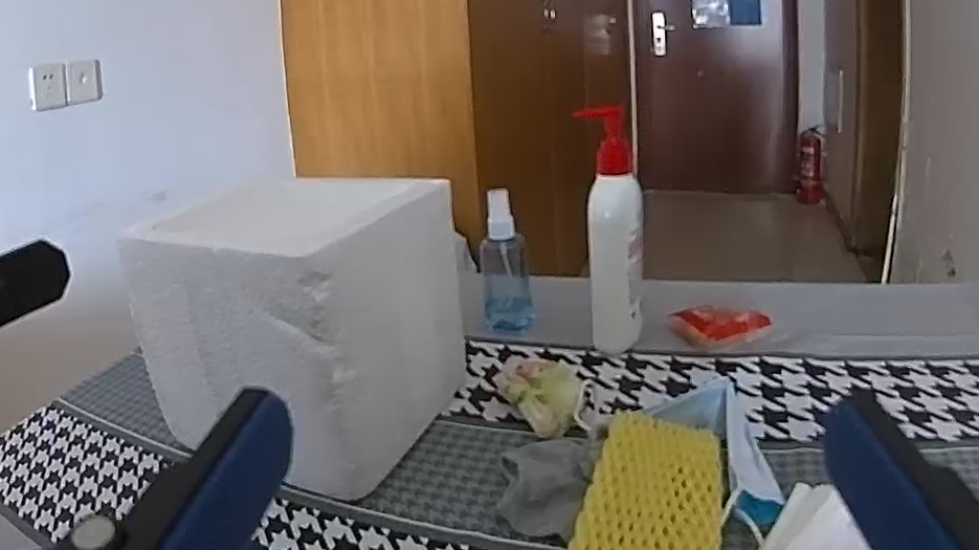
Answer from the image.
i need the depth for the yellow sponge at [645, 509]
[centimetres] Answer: 29.2 centimetres
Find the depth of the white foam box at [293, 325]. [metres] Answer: 0.315 metres
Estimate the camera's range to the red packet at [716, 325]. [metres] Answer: 0.513 metres
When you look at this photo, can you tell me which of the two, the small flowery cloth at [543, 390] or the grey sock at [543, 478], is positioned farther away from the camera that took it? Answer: the small flowery cloth
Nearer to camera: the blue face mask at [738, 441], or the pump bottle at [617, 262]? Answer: the blue face mask
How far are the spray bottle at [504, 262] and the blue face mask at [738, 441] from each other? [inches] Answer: 10.9 inches
